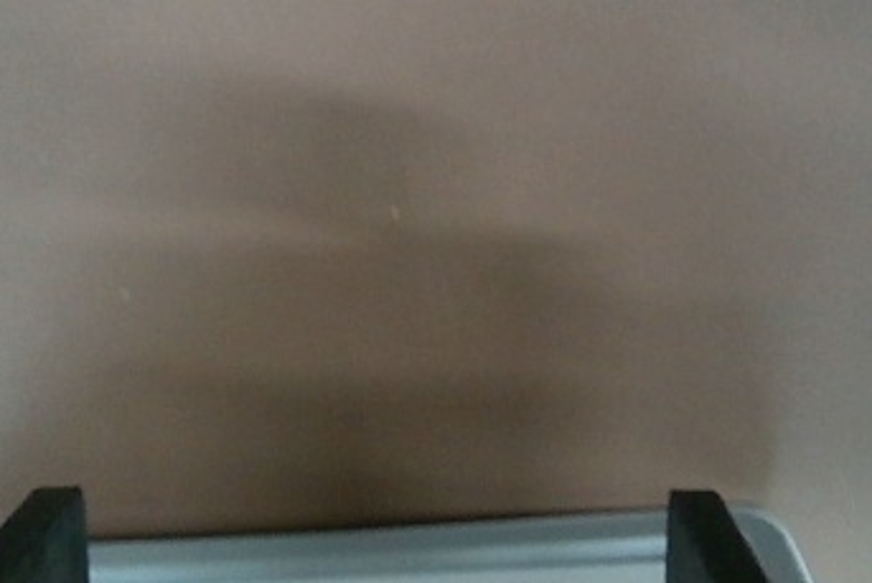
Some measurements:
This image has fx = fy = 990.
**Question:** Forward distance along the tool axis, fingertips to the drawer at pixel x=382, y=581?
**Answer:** ~13.8 centimetres

